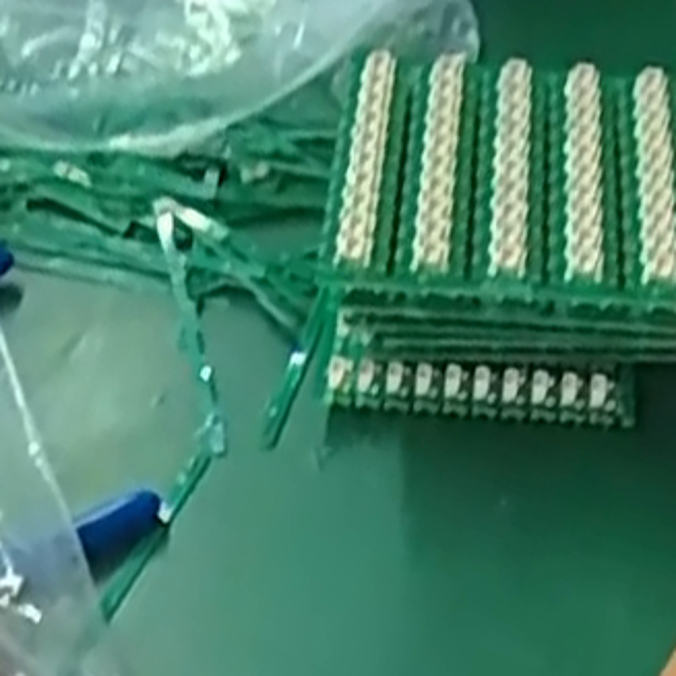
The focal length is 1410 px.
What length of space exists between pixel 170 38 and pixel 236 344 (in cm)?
11.9

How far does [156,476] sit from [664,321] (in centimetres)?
13.3

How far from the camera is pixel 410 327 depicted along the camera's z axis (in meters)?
0.342

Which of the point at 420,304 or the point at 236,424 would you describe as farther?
the point at 236,424

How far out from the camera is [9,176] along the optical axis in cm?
43.7

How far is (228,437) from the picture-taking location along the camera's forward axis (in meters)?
0.368

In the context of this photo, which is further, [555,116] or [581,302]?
[555,116]

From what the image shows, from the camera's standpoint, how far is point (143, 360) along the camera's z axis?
0.392 m

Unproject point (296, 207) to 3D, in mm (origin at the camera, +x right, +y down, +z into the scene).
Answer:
(-12, -39, 427)

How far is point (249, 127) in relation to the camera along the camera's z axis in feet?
1.434

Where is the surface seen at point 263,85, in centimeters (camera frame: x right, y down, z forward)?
(-2.3, -7.8, 43.7)

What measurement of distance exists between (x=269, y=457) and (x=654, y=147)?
127 millimetres

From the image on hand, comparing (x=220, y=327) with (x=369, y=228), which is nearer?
(x=369, y=228)

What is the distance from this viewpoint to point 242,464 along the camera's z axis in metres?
0.365

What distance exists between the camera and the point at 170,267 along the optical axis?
0.406 m

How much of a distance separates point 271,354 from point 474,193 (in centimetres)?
7.7

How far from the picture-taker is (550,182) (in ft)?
1.145

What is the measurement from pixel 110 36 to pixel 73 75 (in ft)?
0.059

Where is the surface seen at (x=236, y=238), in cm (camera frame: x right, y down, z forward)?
(-2.9, -2.9, 41.1)

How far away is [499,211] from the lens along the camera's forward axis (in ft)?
1.120

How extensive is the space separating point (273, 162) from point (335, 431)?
10.3cm
